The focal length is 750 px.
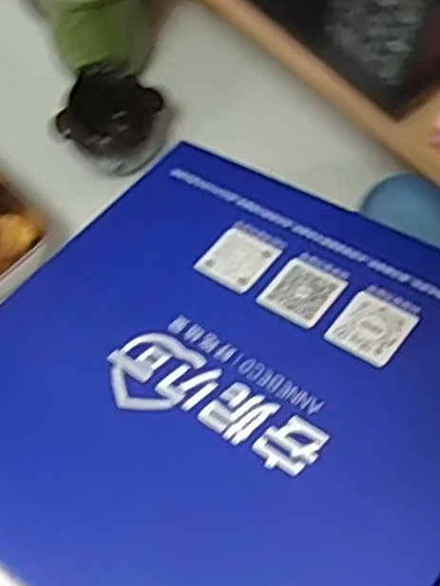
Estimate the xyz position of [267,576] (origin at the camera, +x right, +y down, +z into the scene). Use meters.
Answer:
(0.021, 0.122, 0.311)

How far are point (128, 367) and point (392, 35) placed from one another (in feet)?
0.887

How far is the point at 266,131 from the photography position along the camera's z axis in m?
0.777

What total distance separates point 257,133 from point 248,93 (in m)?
0.037

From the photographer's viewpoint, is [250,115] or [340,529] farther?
[250,115]

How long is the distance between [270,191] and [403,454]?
0.586 feet

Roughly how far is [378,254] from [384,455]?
0.115 m

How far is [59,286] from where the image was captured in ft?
1.317

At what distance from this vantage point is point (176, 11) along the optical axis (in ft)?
2.602

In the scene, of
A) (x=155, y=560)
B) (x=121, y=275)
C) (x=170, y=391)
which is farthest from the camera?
(x=121, y=275)

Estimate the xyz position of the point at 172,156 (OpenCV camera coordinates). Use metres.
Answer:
(-0.030, -0.081, 0.477)

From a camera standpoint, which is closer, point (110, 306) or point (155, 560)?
point (155, 560)

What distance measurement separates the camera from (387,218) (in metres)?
0.699

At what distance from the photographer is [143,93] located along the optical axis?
2.336ft

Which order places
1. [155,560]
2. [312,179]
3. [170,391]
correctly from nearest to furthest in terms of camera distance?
[155,560]
[170,391]
[312,179]

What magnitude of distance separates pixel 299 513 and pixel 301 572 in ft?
0.087

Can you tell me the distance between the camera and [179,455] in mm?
346

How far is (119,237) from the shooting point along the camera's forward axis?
1.410ft

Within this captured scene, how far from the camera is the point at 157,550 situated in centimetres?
32.1

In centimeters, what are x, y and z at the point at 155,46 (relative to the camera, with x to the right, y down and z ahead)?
(-6.7, -24.3, 80.7)

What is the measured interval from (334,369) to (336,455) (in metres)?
0.045

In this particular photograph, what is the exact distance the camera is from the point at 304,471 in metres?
0.338

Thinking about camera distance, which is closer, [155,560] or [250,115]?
[155,560]
